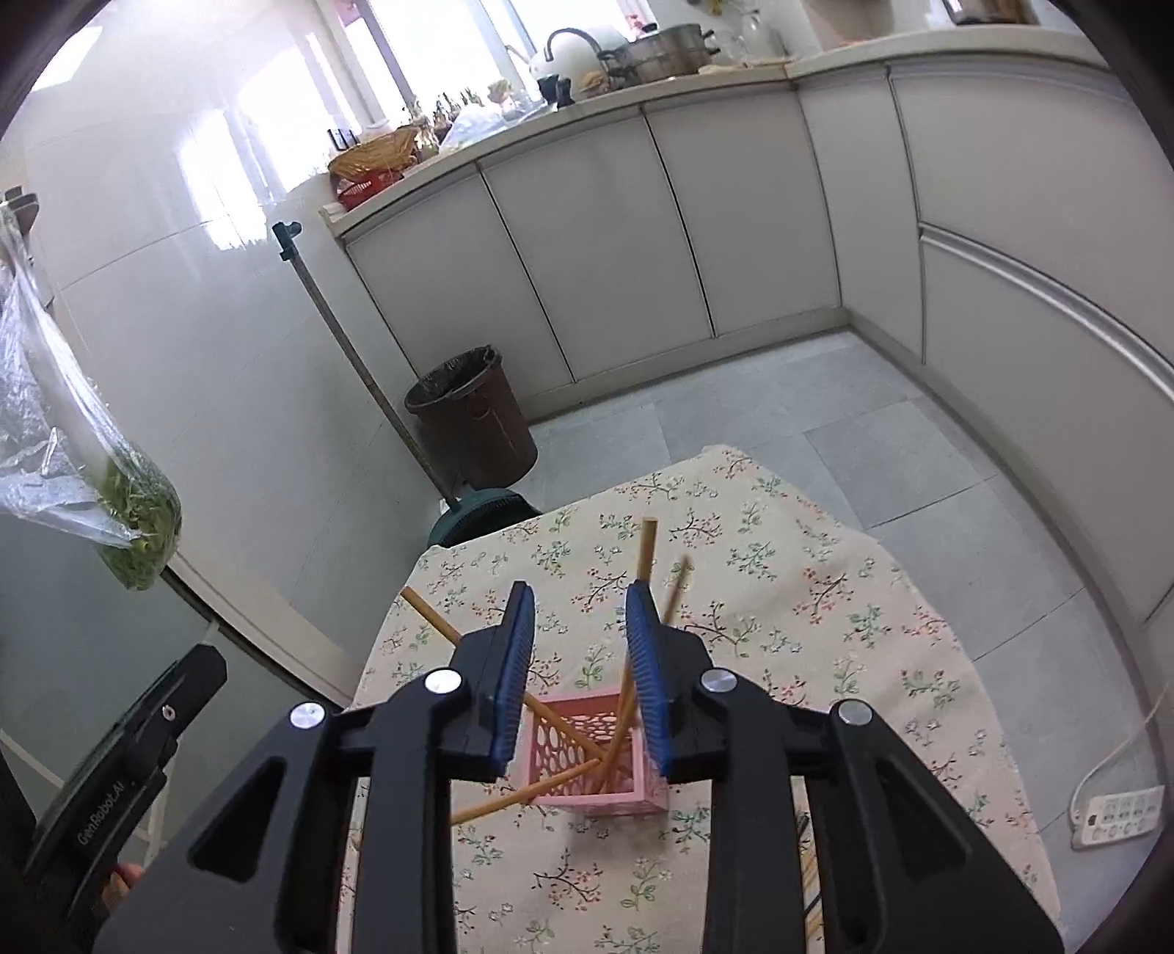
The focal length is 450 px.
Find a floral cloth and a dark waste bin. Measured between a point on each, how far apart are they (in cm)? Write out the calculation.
Floral cloth: at (797, 601), depth ~ 35.4 cm
Dark waste bin: at (467, 402), depth ~ 95.7 cm
Gap in the image plane ~ 52.0 cm
Depth gap = 95.7 - 35.4 = 60.3 cm
Distance = sqrt(gap in the image plane**2 + depth gap**2) = sqrt(52.0**2 + 60.3**2) = 79.6 cm
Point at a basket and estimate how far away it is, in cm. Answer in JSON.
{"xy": [642, 793], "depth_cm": 20.7}
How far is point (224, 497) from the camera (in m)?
0.498
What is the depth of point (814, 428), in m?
0.886
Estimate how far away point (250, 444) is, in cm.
57.1
